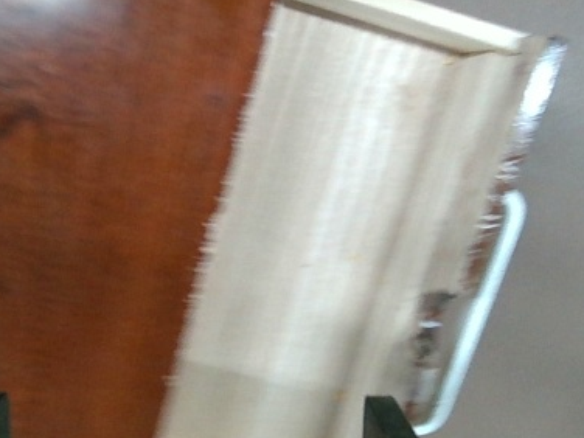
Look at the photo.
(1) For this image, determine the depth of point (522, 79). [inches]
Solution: 13 inches
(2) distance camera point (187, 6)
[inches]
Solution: 11 inches
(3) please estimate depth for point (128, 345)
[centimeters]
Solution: 30 centimeters
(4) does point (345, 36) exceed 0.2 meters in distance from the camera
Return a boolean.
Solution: True
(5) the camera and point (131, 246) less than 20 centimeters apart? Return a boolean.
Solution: False
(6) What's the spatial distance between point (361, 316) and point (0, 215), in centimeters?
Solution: 24 centimeters
